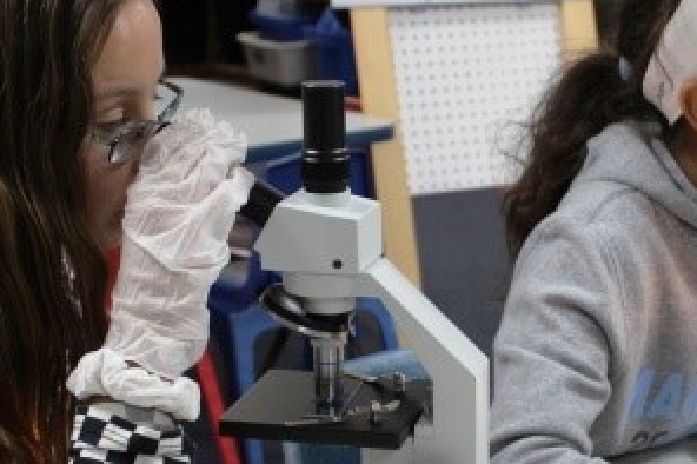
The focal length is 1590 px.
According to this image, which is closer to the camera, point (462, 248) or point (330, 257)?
point (330, 257)

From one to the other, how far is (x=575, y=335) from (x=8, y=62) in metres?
0.52

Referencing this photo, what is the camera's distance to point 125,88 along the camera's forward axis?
1.18 m

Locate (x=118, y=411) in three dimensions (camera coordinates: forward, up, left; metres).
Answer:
(1.07, -0.12, 0.15)

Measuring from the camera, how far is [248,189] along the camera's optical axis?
1.10 metres

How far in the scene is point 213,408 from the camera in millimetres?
2677

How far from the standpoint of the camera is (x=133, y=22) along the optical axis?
1169 millimetres

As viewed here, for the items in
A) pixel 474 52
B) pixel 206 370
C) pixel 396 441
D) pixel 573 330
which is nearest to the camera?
pixel 396 441

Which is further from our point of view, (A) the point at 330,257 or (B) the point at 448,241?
(B) the point at 448,241

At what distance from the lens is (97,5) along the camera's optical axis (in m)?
1.15

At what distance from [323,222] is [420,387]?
151 mm

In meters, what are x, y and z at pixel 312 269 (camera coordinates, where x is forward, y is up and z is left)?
(1.06, -0.03, 0.02)

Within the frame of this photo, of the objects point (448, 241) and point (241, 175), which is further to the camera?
point (448, 241)

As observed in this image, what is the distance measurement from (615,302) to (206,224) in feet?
1.50

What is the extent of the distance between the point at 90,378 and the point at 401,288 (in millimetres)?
216

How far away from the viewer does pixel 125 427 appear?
1.06m

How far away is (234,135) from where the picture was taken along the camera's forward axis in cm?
113

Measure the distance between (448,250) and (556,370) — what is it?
134 inches

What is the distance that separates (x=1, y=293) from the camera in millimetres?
1149

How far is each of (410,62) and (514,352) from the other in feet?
6.35

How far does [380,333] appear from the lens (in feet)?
10.5

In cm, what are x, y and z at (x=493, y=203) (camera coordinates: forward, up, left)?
(528, 9, -48)

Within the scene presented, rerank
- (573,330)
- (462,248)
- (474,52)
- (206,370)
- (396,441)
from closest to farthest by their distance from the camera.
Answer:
(396,441), (573,330), (206,370), (474,52), (462,248)
